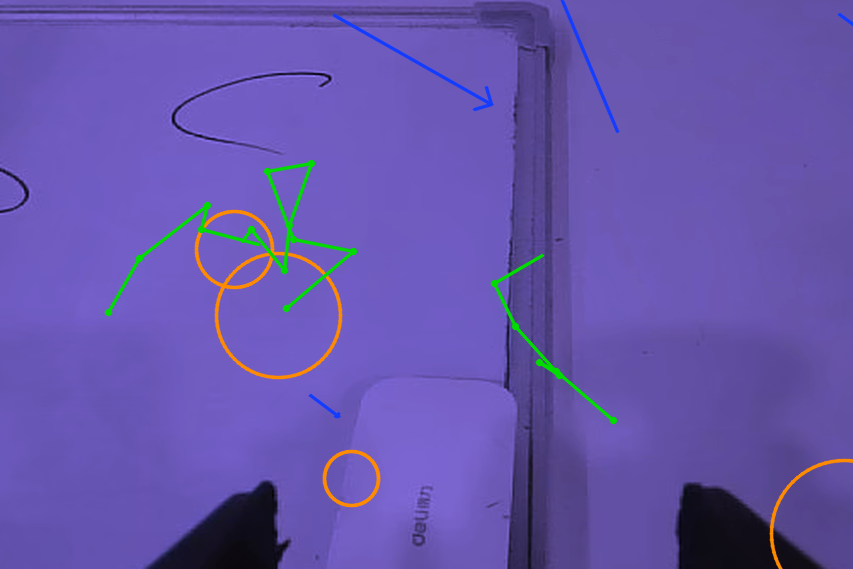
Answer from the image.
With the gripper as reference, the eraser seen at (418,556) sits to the left.
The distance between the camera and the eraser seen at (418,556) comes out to 28.7 centimeters.
